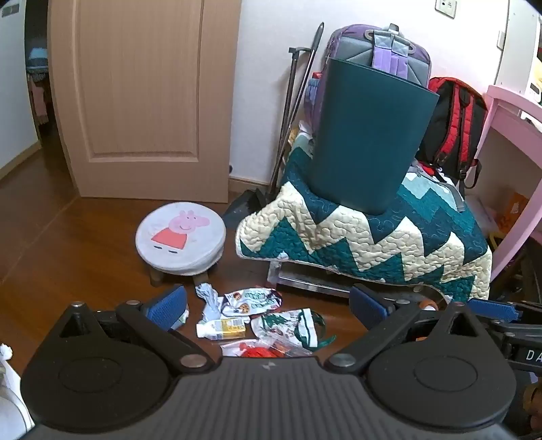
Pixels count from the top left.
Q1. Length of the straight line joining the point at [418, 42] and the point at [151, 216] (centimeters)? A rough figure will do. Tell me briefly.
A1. The real-world distance between the point at [418, 42] and the point at [151, 216] is approximately 107cm.

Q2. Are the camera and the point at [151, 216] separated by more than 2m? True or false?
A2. false

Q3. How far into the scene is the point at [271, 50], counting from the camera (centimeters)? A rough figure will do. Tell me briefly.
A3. The camera sees the point at [271, 50] at a depth of 73cm.

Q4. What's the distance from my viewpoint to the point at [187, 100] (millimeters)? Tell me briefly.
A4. Measured from the camera, the point at [187, 100] is 777mm away.

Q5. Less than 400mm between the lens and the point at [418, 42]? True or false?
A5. false

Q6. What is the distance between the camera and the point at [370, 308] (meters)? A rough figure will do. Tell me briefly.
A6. In camera coordinates, the point at [370, 308] has a depth of 0.11m.

